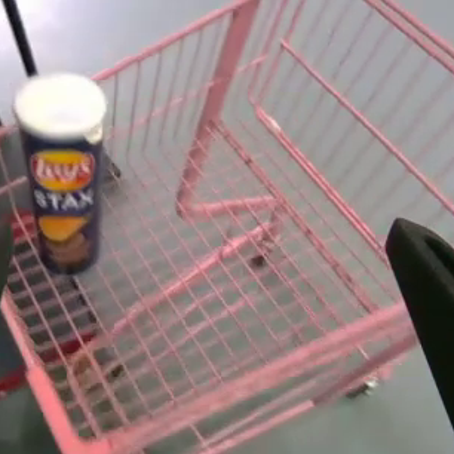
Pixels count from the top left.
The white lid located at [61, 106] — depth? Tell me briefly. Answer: Around 34.7 cm.
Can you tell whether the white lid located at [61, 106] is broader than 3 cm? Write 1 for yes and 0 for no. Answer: 1
